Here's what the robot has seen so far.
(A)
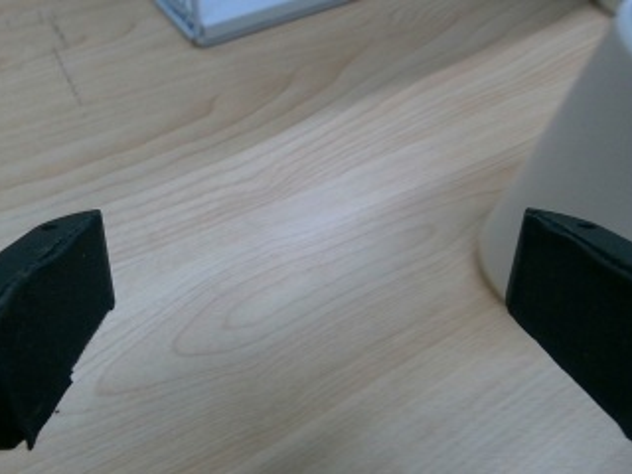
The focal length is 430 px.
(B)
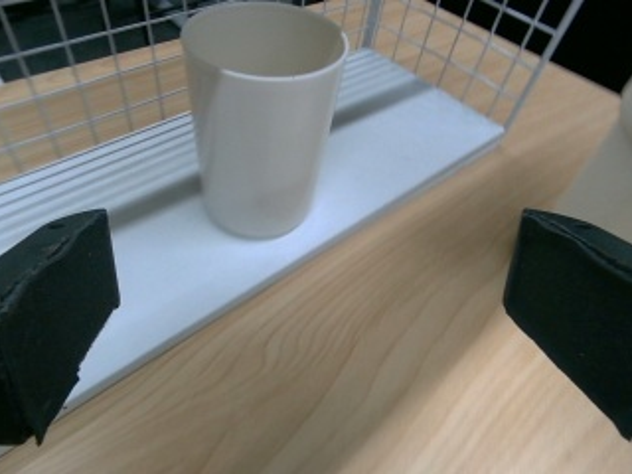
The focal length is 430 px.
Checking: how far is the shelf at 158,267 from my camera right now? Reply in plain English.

That's 22.3 centimetres.

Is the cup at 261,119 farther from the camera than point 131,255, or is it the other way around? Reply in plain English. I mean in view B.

Point 131,255 is deeper.

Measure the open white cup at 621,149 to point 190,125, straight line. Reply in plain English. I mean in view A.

Approximately 19.3 centimetres.

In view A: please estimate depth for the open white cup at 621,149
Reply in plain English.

Looks like 12.2 centimetres.

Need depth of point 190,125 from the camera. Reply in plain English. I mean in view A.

Depth: 23.4 centimetres.

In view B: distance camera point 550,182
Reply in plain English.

34.1 centimetres or so.

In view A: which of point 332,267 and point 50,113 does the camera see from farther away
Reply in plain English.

Point 50,113.

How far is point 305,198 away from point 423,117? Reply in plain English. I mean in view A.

~9.5 centimetres

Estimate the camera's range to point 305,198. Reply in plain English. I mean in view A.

Somewhere near 21.2 centimetres.

